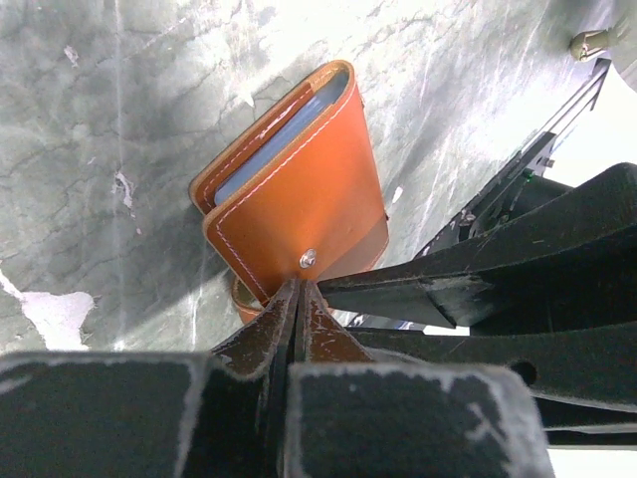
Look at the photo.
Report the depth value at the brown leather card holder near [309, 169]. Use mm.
About 129 millimetres.
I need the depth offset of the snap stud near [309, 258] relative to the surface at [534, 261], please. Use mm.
By about 30 millimetres.
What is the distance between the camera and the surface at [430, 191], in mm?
The depth is 264 millimetres.
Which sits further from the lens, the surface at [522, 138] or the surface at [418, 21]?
The farther one is the surface at [522, 138].
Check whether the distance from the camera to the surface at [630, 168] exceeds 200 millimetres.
no
